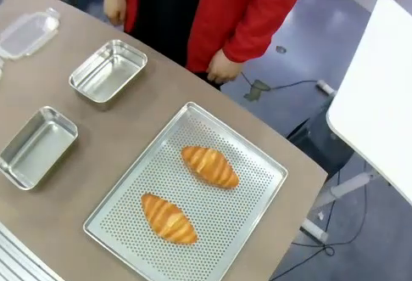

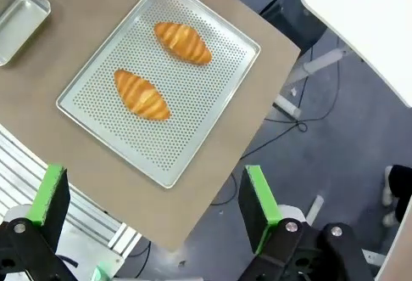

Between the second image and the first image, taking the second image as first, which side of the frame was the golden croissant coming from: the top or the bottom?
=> The top.
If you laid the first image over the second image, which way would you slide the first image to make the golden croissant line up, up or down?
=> Up.
